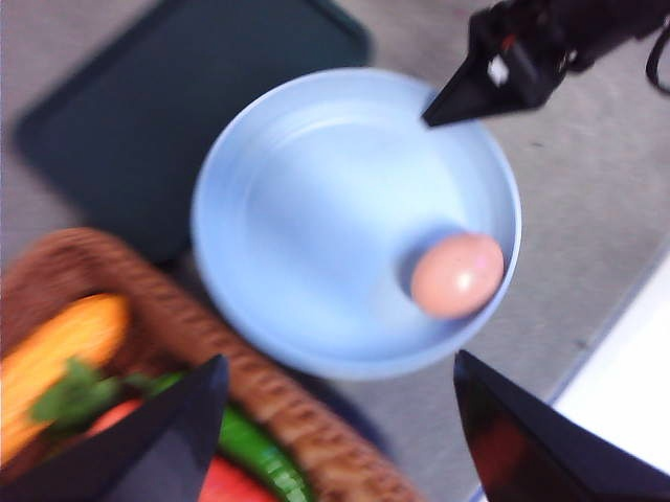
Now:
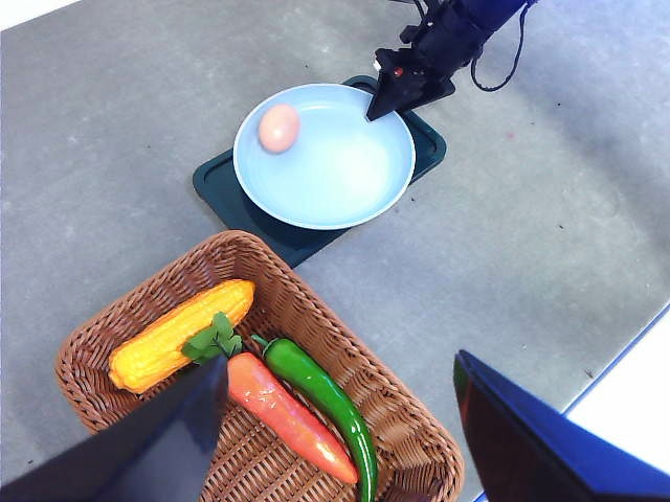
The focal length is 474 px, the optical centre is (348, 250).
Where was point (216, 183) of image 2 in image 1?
[59, 140]
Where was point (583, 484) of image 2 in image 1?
on the gripper
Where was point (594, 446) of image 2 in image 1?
on the gripper
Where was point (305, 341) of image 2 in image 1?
hidden
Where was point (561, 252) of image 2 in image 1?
[545, 179]
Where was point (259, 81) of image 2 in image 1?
out of view
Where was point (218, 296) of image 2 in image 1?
[66, 332]
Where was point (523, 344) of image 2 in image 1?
[500, 315]
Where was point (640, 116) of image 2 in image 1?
out of view
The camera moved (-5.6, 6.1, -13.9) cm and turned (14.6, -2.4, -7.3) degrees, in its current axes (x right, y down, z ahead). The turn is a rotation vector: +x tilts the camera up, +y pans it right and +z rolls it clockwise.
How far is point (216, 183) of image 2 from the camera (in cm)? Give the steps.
Match in image 1: (59, 140)
Lens distortion: small
With the camera's turn undone = (59, 140) rotated by (-14.6, 2.4, 7.3) degrees = (103, 231)
Shift in x = 103 - 216 = -113 px
Pixels from centre = 103 - 348 = -245 px
Depth = (focal length · move right - pixels from centre · move ahead) / shift = (474 · (-5.6) - (-245) · (-13.9)) / (-113) = (-2654.4 - 3405.5) / (-113) = -6059.9 / (-113) = 53.6 cm
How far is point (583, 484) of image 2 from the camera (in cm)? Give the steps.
Match in image 1: it moves with the camera, so can't triangulate
Depth by eye ≈ 7.0 cm
